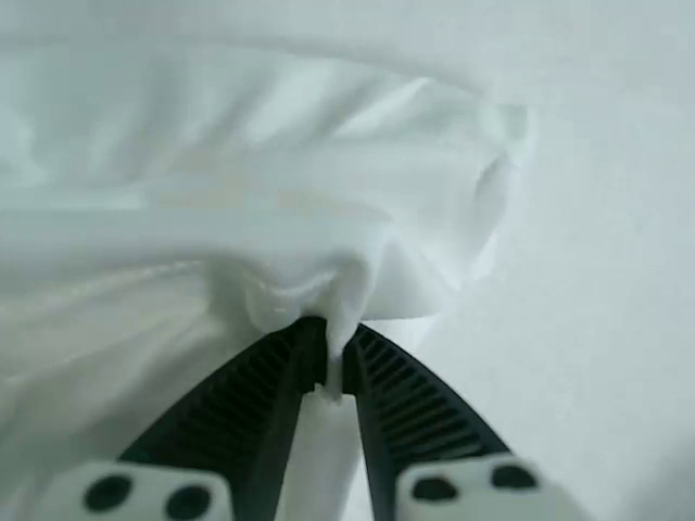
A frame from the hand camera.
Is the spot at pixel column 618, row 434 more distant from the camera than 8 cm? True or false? true
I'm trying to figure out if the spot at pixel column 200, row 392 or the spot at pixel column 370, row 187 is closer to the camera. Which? the spot at pixel column 200, row 392
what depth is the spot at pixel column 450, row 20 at 12.9 cm
